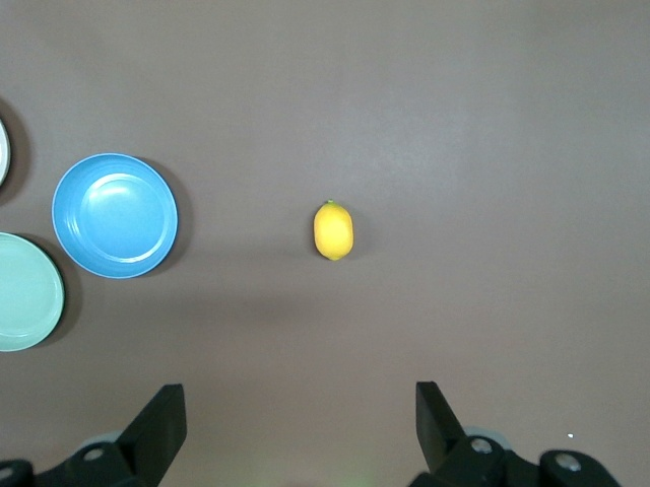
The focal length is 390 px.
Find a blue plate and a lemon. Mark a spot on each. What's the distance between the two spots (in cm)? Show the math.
Blue plate: at (114, 205), depth ≈ 62.9 cm
Lemon: at (332, 220), depth ≈ 57.9 cm
Gap across the image ≈ 35.2 cm
Depth gap = 62.9 - 57.9 = 5.0 cm
Straight-line distance = √(gap across the image² + depth gap²) = √(35.2² + 5.0²) = 35.6 cm
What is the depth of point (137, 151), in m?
0.626
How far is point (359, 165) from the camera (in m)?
0.626
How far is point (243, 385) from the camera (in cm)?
67.8
